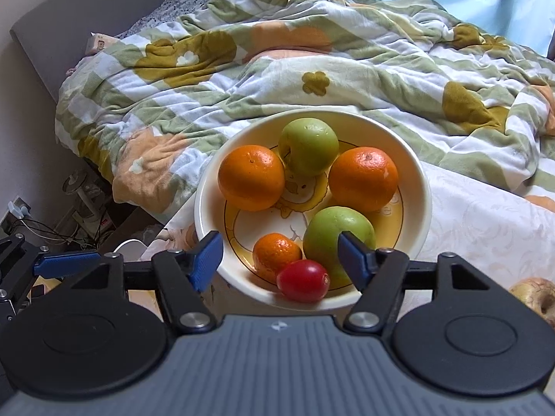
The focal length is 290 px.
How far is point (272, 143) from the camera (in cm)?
28.7
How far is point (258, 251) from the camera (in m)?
0.196
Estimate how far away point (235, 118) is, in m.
0.632
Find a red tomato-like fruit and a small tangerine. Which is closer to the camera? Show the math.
Red tomato-like fruit: pixel (303, 280), depth ≈ 16.5 cm
Small tangerine: pixel (276, 255), depth ≈ 18.7 cm
Depths: 16.5 < 18.7
Closer to the camera: red tomato-like fruit
